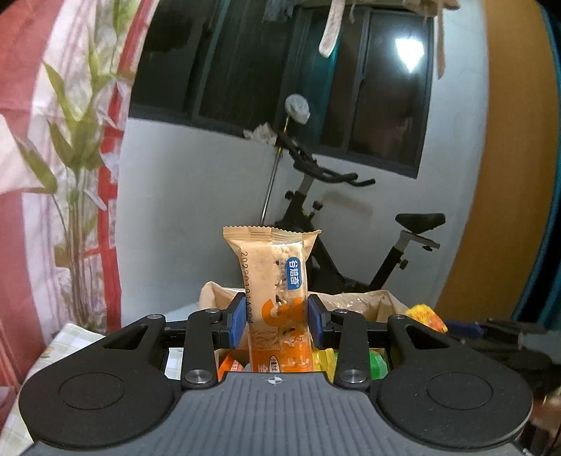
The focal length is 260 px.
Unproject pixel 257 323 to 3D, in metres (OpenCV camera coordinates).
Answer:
(-0.010, 0.046, 0.135)

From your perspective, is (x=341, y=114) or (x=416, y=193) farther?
(x=341, y=114)

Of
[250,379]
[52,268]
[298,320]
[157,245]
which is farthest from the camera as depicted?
[157,245]

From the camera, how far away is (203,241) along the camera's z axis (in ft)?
4.603

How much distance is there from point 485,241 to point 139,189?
51.37 inches

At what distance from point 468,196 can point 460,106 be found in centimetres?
50.0

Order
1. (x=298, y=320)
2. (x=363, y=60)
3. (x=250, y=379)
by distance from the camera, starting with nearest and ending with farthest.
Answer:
(x=250, y=379) < (x=298, y=320) < (x=363, y=60)

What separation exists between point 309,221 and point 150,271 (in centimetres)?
83.8

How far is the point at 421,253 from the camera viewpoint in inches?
49.76

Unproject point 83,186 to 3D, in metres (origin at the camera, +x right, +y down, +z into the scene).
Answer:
(-0.439, -0.116, 0.471)

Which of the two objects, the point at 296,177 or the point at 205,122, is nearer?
the point at 205,122

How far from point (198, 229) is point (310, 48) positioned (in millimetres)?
1616

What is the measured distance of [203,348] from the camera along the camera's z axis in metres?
0.075

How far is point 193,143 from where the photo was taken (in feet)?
3.805

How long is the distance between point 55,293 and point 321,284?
118.6cm

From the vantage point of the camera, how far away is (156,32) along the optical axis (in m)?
0.894

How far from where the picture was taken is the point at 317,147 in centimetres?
169.4

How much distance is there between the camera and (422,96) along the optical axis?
1.224 metres

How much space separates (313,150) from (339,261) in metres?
0.750

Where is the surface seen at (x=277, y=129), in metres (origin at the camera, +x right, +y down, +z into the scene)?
(0.005, -0.734, 1.680)

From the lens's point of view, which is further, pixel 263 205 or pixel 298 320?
pixel 263 205

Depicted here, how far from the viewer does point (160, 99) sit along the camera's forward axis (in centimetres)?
107.9

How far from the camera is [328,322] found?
106mm
